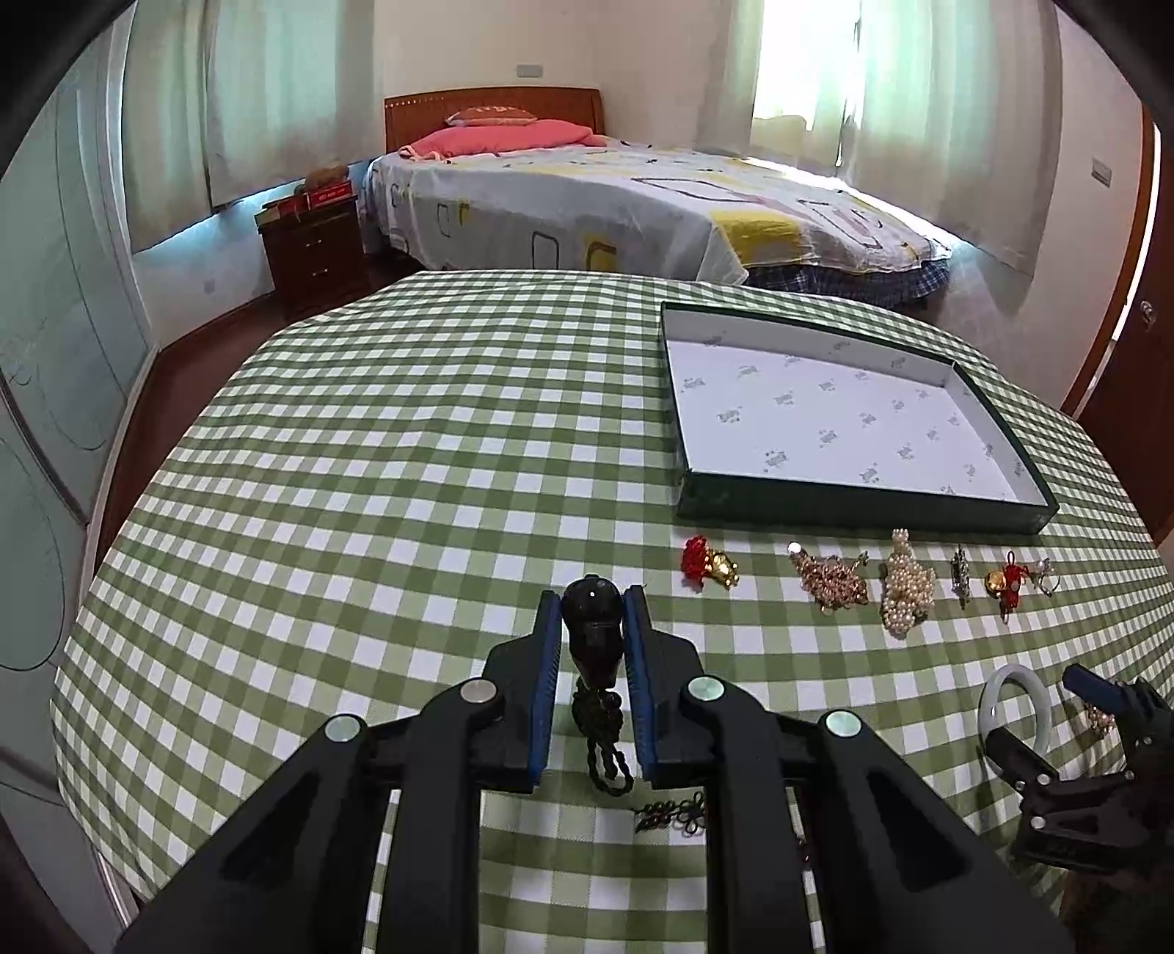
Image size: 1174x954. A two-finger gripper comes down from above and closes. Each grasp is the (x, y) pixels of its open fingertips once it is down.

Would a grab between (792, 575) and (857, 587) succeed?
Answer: No

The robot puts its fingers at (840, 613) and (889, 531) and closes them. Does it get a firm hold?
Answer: No

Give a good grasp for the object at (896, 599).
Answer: [[869, 638], [916, 553]]

